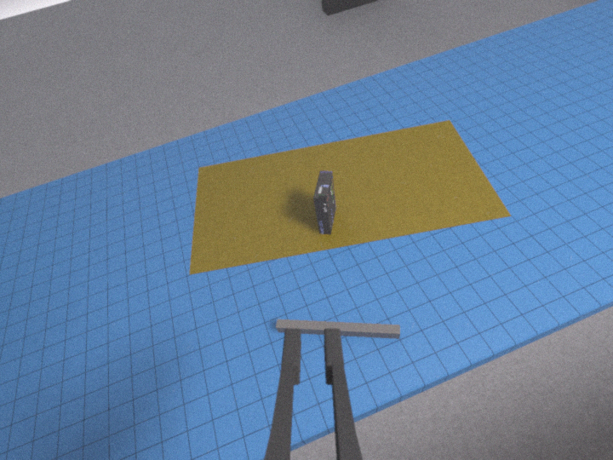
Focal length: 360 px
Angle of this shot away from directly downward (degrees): 39
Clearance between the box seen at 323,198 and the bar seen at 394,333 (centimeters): 12.3
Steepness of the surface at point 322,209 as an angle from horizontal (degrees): 90
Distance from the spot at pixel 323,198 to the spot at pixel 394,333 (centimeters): 16.4
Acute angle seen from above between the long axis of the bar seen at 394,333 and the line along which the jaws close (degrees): 6
